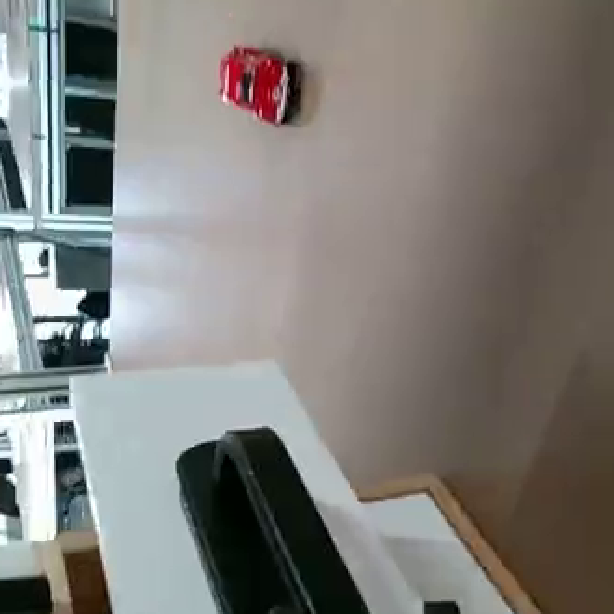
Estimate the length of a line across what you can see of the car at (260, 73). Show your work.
True size: about 4.5 cm
Edges: (251, 110), (266, 51)
Size in pixels = sqrt((266 - 251)^2 + (110 - 51)^2) = 61 px
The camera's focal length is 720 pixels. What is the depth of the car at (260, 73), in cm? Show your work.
Distance = focal length * true size / size in pixels = 720 * 4.5 / 61 = 53.1 cm
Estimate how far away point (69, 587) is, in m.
0.29
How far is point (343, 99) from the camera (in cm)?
47.7
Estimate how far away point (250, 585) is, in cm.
18.2
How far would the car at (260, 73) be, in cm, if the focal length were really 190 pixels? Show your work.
Distance = focal length * true size / size in pixels = 190 * 4.5 / 61 = 14.0 cm
